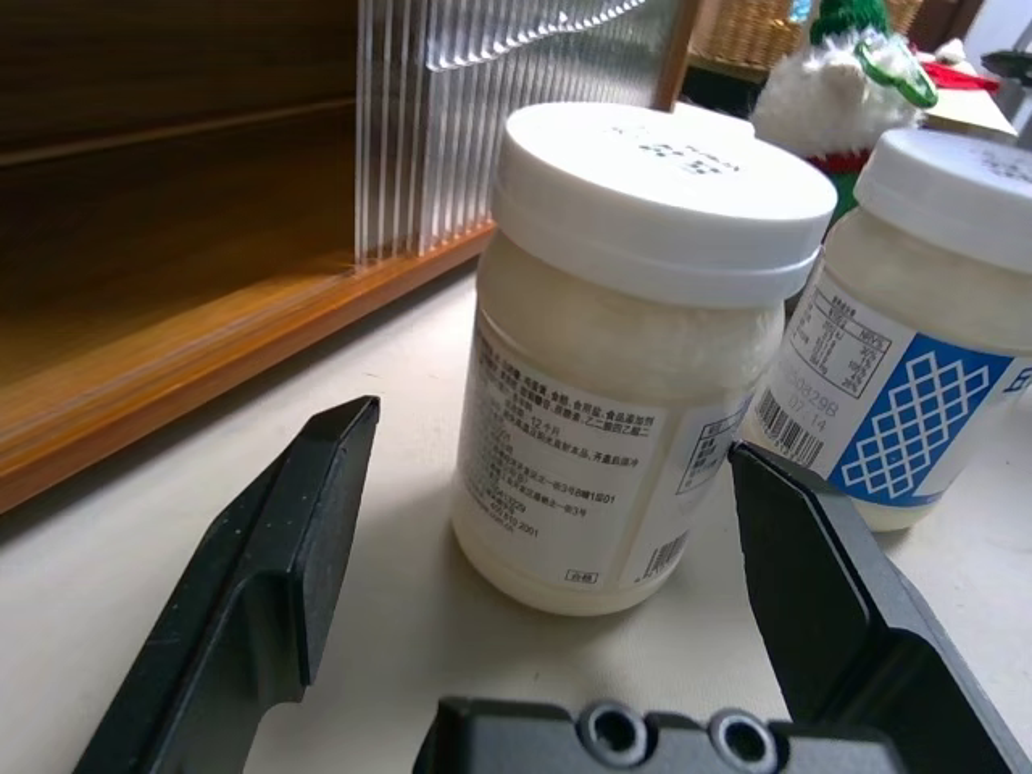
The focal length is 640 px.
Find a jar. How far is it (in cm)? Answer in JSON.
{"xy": [650, 250], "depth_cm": 9.4}
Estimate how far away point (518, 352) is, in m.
0.111
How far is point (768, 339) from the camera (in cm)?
10.9
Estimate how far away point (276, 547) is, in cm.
7.1
